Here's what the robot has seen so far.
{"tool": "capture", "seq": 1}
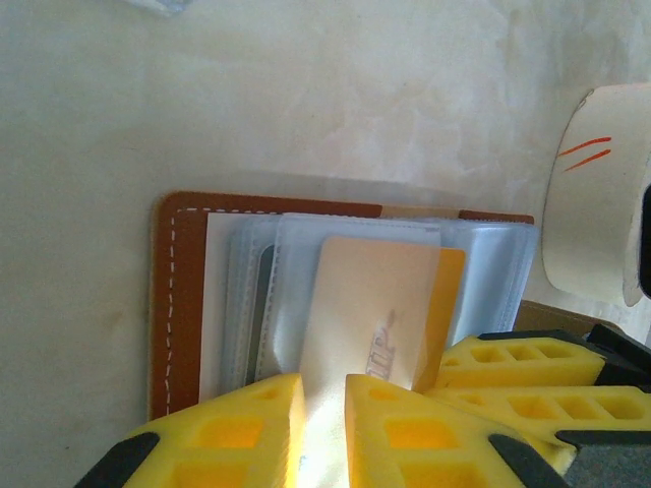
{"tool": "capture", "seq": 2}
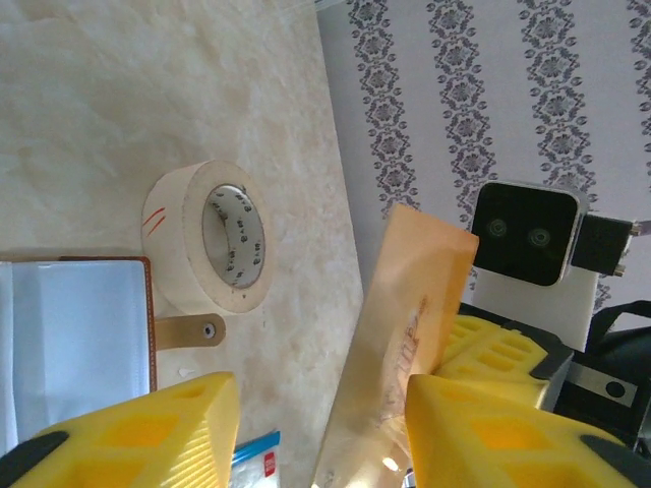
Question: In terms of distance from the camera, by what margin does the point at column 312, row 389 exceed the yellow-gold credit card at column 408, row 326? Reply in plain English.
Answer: It's 36.1 centimeters deeper.

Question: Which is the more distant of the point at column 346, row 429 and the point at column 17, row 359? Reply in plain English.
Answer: The point at column 17, row 359 is the more distant one.

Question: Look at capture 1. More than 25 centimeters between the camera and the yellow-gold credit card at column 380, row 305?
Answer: no

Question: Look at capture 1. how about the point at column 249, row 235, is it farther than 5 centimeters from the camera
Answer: yes

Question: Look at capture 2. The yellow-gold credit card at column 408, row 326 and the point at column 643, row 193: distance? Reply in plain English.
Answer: ~66.1 centimeters

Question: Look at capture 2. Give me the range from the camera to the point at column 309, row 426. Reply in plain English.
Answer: Around 44.3 centimeters.

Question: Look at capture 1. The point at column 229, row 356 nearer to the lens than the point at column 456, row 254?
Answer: yes

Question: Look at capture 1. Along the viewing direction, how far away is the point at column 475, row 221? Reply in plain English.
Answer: Roughly 14.1 centimeters.

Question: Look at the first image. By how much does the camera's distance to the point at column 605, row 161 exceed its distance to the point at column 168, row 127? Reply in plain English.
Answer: Just about 10.6 centimeters.

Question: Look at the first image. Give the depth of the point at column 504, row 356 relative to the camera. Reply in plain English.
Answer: Its depth is about 13.3 centimeters.

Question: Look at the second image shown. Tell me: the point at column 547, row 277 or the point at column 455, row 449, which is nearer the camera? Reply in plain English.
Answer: The nearer one is the point at column 455, row 449.

